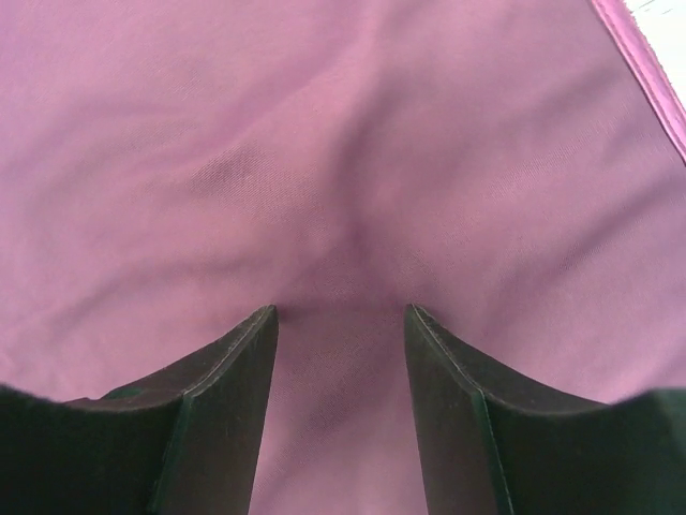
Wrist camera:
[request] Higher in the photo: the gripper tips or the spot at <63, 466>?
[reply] The gripper tips
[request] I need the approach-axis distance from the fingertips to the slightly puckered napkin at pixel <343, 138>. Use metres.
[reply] Approximately 0.038 m
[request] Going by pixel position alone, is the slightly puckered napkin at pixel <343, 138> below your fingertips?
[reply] No
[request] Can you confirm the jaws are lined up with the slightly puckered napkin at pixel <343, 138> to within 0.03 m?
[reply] No
